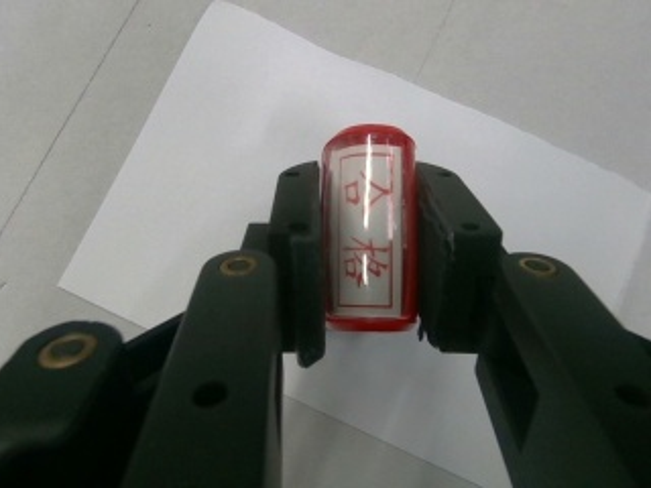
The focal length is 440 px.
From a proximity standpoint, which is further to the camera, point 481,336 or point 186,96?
point 186,96

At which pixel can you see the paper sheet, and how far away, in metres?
(208,153), 0.135 metres

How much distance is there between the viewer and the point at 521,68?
0.141m

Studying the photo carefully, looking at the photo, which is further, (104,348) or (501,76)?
(501,76)

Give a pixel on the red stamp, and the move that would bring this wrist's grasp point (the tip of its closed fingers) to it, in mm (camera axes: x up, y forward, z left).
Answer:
(367, 228), offset (-1, -6, -3)

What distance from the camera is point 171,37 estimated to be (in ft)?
0.462

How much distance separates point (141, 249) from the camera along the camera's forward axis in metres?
0.132

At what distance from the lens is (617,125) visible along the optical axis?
0.455ft

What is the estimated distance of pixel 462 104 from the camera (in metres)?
0.138

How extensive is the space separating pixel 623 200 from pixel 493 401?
0.305 feet

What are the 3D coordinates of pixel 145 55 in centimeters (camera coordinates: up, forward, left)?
(5.9, 14.0, 5.7)

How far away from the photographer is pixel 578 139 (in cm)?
13.8

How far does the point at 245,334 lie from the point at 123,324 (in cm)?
8.2

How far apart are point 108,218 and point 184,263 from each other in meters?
0.027

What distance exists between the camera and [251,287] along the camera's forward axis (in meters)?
0.074

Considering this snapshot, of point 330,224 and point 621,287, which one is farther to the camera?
point 621,287

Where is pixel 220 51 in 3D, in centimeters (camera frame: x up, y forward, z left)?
(6.1, 14.0, 3.3)

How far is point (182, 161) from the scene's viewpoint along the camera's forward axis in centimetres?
13.5
